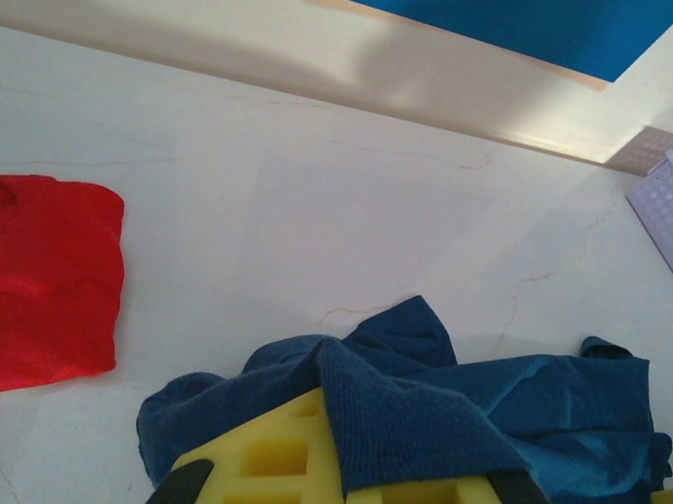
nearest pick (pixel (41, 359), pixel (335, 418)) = Pixel (335, 418)
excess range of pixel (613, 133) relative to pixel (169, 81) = 14.5 cm
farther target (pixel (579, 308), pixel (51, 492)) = Pixel (579, 308)
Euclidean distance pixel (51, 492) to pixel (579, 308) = 52.8 cm
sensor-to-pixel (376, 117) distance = 55.9 cm
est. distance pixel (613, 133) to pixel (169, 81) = 61.9 cm
